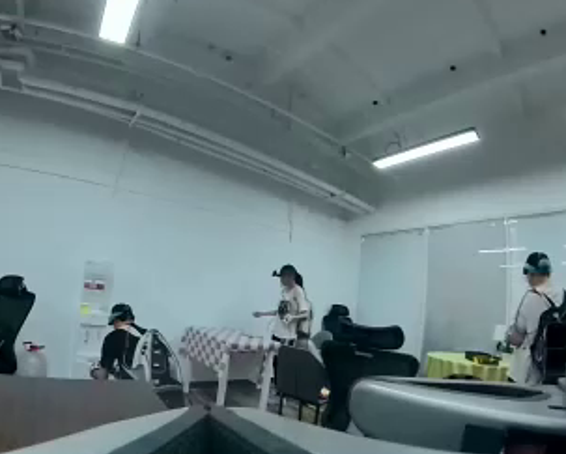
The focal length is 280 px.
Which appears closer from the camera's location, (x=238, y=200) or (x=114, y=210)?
(x=114, y=210)

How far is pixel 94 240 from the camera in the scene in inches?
90.38

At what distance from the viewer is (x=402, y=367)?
4.245ft

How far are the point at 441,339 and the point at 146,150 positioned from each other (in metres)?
4.306

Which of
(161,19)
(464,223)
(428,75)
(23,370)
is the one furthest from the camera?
(464,223)

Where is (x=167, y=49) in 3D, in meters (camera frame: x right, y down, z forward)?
(-1.128, -1.969, 2.681)

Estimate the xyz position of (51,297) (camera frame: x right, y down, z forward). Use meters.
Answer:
(-2.023, 0.596, 1.893)

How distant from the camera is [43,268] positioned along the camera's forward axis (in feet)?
6.260

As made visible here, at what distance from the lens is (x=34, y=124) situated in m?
2.072

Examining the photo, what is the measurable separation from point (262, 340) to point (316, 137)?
107.79 inches

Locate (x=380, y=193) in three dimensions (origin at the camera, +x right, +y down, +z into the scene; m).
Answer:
(1.597, -0.560, 4.789)

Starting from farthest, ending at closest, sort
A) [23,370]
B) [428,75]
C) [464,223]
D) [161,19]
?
[464,223] > [428,75] > [161,19] > [23,370]

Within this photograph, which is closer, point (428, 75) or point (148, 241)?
point (148, 241)

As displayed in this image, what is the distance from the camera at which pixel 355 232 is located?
4949 millimetres

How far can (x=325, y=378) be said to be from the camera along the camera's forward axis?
187.3cm

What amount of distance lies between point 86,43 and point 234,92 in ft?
5.448

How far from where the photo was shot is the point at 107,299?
7.129 ft

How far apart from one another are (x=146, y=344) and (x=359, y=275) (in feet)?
12.339

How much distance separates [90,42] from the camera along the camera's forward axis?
2114 millimetres

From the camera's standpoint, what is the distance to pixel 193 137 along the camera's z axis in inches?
110.44

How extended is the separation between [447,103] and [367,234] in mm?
2261

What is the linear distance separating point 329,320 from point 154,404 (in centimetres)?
372.2
